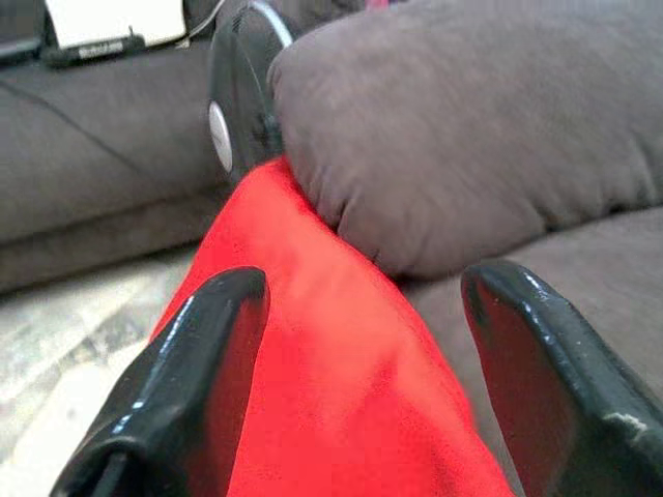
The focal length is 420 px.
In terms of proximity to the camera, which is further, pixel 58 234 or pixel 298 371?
pixel 58 234

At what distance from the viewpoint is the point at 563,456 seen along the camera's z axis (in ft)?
0.21

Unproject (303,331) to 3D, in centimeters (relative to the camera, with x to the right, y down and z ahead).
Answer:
(-1.5, 4.9, 23.0)

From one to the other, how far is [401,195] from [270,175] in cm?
16.2

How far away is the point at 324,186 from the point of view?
29.8 cm

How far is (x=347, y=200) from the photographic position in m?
0.28

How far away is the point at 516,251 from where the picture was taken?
29.8cm

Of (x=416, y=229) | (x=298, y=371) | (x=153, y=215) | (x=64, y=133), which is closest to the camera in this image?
(x=298, y=371)

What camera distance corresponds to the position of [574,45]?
30.9 cm

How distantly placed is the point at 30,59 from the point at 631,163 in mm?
1109

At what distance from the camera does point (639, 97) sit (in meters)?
0.30

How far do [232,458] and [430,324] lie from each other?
220 millimetres

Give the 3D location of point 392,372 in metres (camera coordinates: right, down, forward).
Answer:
(0.028, 0.058, 0.187)

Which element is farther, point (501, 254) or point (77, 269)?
point (77, 269)

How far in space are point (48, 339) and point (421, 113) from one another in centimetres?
94.3

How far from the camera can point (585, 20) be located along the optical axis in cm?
32.4

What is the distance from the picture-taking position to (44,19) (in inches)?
40.88

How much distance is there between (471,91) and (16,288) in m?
1.02

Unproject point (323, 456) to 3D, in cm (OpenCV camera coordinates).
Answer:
(-0.3, 9.5, 18.5)

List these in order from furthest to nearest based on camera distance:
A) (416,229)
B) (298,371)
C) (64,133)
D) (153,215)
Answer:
1. (153,215)
2. (64,133)
3. (416,229)
4. (298,371)

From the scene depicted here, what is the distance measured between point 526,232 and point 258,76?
44.0 centimetres

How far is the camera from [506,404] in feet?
0.27
